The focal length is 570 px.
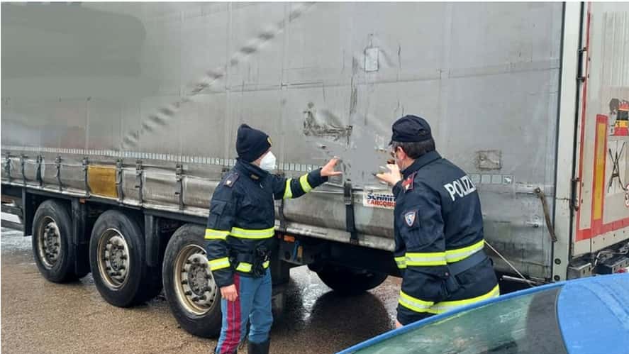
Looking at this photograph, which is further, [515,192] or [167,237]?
[167,237]

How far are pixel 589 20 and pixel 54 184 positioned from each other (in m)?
5.67

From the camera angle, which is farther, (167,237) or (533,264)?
(167,237)

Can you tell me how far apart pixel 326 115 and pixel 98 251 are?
10.8ft

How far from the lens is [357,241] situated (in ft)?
12.3

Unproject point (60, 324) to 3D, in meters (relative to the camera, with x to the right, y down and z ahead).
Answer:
(-2.37, 1.38, 5.32)

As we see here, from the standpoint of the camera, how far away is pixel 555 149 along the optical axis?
2.96m

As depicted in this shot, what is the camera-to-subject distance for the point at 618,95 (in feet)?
11.1

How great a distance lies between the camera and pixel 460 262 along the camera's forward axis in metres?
2.75

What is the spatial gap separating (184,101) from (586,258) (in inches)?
130

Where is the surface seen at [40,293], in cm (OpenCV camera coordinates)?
(-306, 130, 638)

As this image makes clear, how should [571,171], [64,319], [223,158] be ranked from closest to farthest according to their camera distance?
[571,171] → [223,158] → [64,319]

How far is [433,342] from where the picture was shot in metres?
1.94

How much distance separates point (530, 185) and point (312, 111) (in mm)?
1562

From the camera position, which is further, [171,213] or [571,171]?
[171,213]

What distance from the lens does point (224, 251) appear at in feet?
11.2

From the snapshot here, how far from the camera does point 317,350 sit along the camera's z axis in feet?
15.6

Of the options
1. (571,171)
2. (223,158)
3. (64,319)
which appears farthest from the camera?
(64,319)

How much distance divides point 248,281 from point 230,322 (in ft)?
0.92

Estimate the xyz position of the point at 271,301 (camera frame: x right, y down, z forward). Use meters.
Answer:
(-0.34, 1.00, 4.55)

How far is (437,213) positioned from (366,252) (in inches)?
56.5

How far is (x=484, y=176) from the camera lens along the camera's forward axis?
3.21m

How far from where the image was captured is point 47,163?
21.5 feet
